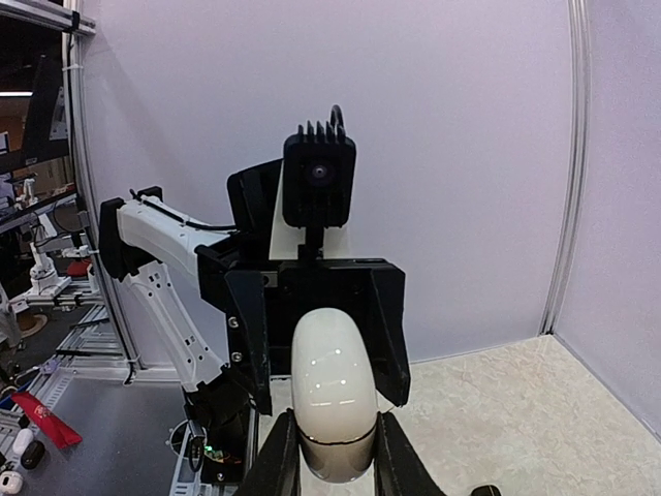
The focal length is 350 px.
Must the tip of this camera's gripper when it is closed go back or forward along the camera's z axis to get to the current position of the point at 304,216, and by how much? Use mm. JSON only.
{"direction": "forward", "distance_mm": 92}

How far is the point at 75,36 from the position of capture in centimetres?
44.6

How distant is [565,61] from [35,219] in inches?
49.85

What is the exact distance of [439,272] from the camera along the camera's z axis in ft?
2.31

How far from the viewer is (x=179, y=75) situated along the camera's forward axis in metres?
0.52

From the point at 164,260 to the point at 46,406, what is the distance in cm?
56.9

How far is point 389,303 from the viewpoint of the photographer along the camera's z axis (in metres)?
0.18

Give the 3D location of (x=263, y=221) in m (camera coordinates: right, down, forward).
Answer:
(-0.051, -0.019, 0.264)

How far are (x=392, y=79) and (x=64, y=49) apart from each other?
61.8 centimetres

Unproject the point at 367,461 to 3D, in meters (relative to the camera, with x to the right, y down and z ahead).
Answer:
(0.009, 0.057, 0.082)

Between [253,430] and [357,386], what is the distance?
1.868 ft

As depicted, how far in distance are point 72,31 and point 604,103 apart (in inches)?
40.85

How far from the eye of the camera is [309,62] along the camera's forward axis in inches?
21.28

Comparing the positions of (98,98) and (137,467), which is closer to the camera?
(137,467)

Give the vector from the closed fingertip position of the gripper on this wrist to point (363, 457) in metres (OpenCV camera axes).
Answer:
(0.007, 0.002, -0.014)

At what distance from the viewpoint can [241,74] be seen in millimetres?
534

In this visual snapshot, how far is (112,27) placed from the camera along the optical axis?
0.47 meters

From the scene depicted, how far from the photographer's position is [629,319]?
20.60 inches

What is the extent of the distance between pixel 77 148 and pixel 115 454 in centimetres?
55.8

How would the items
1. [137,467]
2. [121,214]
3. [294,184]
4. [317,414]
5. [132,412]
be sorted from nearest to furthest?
[317,414] → [294,184] → [121,214] → [137,467] → [132,412]

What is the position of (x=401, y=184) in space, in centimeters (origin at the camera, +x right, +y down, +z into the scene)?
(12.7, -11.4, 63.3)

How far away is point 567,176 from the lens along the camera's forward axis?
0.67 meters

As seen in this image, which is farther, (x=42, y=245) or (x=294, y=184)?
(x=42, y=245)

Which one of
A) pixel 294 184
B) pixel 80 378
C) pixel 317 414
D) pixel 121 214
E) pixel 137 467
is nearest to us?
pixel 317 414

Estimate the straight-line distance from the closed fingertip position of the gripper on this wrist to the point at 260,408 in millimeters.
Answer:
43

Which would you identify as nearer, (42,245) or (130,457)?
(130,457)

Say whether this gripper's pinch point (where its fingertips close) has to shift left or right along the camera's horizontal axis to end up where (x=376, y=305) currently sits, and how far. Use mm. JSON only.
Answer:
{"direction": "right", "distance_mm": 22}
